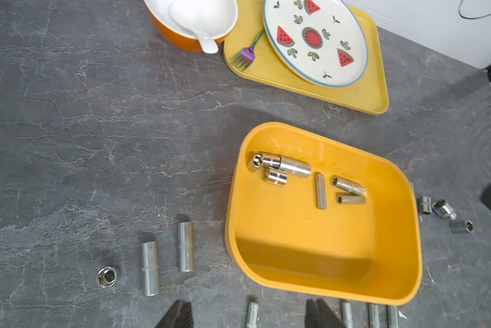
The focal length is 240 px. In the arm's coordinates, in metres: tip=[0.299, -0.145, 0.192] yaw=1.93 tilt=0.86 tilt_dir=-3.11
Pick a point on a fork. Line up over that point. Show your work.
Fork: at (244, 59)
Going straight down, the gripper lands at: (187, 279)
Gap right in the picture ≈ 0.059 m
Gap up in the picture ≈ 0.280 m
Picture right, in the arm's axes = (cos(yaw), sin(yaw)) = (cos(1.93), sin(1.93)) = (-0.352, 0.936)
Picture up, in the arm's axes = (-sin(yaw), cos(yaw)) = (-0.936, -0.352)
Move = gap right × picture right + gap up × picture up = 0.059 × (-0.352, 0.936) + 0.280 × (-0.936, -0.352) = (-0.283, -0.043) m
Target = tip + move = (0.299, -0.145) + (-0.283, -0.043) = (0.016, -0.188) m
Length of the move = √((-0.283)² + (-0.043)²) = 0.286 m
Lined up before the move (within 0.02 m)? 0.286 ≥ 0.02, so no
